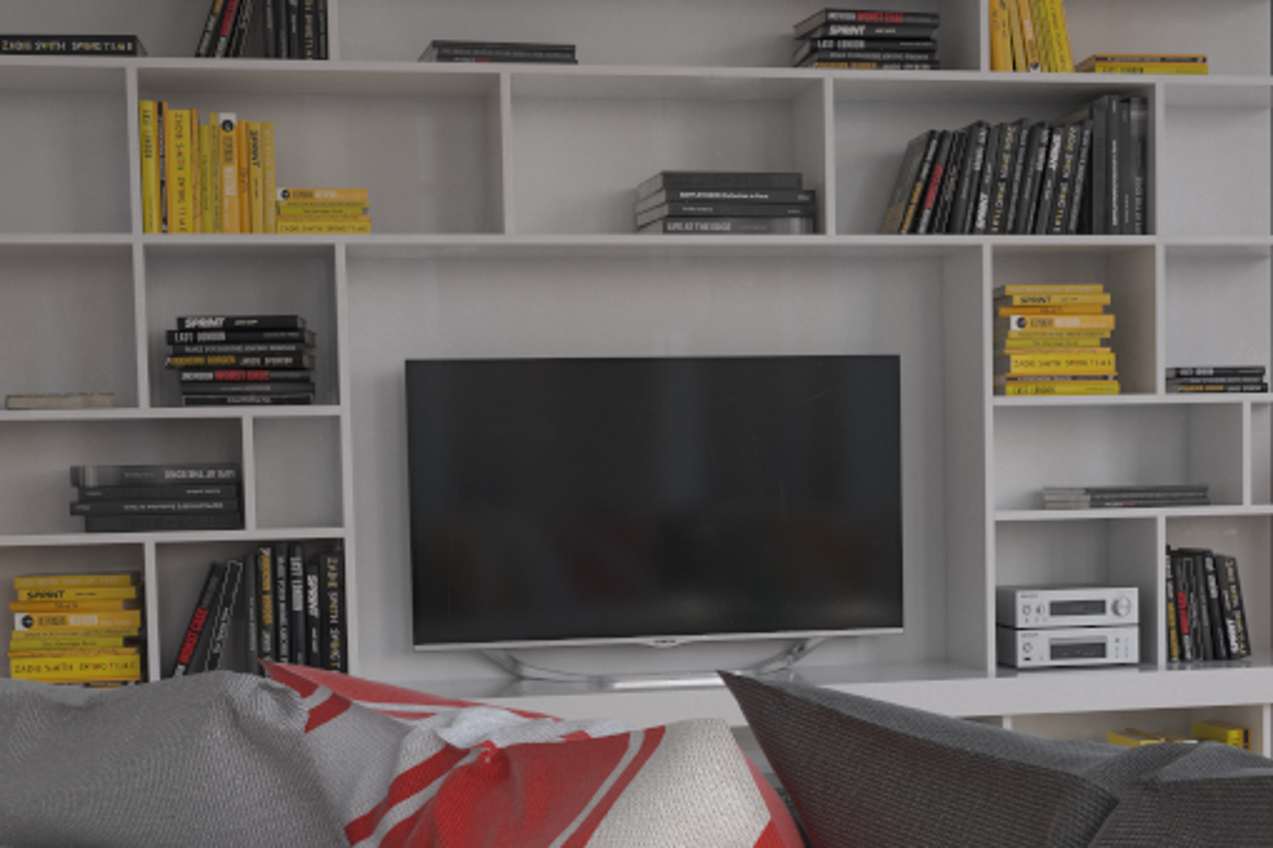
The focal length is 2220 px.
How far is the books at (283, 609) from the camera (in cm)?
472.4
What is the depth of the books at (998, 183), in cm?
495.4
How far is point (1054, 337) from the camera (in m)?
5.034
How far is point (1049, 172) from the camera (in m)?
4.926
